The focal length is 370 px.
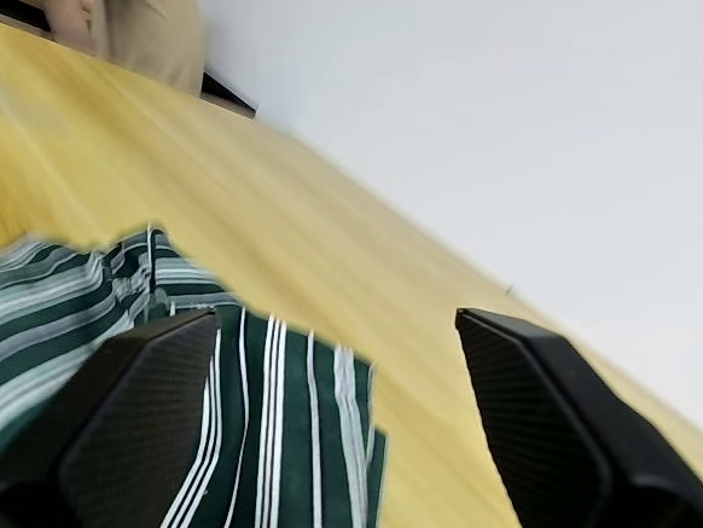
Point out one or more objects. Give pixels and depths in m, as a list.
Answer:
- striped cloth (280, 456): 0.191 m

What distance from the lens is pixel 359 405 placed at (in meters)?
0.250

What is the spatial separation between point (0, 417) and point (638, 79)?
2.541 feet

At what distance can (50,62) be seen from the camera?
49.8 cm

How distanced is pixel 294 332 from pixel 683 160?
61.7 cm

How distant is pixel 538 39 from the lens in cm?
61.2

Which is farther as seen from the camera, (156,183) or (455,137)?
(455,137)

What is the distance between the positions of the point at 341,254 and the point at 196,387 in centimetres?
37.7

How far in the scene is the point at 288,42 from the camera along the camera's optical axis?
0.832 metres

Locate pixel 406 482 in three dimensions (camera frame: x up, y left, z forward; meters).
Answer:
(-0.136, -0.034, 0.223)

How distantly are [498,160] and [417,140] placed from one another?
0.156 meters

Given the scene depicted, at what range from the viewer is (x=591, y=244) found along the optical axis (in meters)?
0.611

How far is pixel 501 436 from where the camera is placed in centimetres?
7.8

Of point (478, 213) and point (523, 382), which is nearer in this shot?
point (523, 382)

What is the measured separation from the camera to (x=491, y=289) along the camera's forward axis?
66.4 centimetres

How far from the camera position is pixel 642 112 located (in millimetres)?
562

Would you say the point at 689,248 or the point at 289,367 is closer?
the point at 289,367

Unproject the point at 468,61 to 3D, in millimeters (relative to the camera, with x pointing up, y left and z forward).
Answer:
(351, -201, 664)
